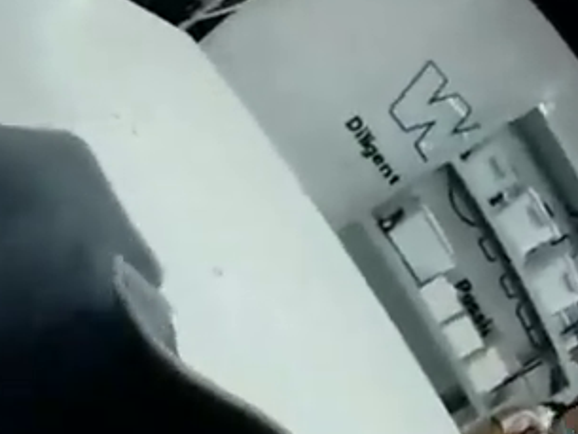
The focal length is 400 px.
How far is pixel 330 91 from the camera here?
2.643 meters

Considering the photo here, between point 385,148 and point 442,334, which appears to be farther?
point 385,148

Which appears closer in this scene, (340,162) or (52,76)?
(52,76)

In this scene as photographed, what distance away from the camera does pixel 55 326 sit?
0.202 meters

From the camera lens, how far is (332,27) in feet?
8.400

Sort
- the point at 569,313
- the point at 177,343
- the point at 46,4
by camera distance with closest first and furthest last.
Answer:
the point at 177,343, the point at 46,4, the point at 569,313

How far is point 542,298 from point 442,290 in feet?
1.882

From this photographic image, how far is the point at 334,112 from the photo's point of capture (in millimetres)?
2654

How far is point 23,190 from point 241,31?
2812 millimetres

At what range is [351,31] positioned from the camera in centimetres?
253.8

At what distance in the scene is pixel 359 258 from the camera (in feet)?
8.308

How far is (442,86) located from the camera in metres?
2.438

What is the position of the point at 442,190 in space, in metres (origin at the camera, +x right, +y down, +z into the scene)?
(0.988, -0.198, 2.481)

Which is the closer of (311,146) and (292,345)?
(292,345)

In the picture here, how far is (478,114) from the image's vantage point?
2387 millimetres

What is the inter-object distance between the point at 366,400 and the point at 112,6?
0.876 m

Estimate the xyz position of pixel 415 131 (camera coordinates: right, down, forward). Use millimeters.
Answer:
(819, -583, 2516)

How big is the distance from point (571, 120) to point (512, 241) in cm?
118.0

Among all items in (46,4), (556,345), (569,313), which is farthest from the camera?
(569,313)

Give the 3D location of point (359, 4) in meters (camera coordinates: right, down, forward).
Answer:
(0.461, -1.495, 2.483)

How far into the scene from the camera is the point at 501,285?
2.403 meters

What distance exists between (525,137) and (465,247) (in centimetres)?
84.3

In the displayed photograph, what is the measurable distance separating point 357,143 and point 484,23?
4.127 ft
